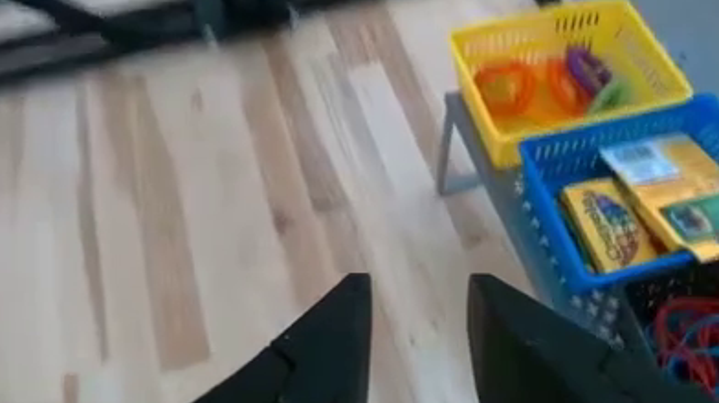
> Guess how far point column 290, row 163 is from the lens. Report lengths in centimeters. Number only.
65.6
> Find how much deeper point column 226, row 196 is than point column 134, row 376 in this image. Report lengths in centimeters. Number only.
9.4
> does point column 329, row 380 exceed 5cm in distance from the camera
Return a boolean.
true
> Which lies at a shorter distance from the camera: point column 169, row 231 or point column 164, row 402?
point column 164, row 402
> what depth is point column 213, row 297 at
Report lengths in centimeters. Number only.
58.0
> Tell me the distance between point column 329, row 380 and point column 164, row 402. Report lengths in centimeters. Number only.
52.0
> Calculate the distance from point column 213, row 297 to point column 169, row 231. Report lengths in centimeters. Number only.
9.1
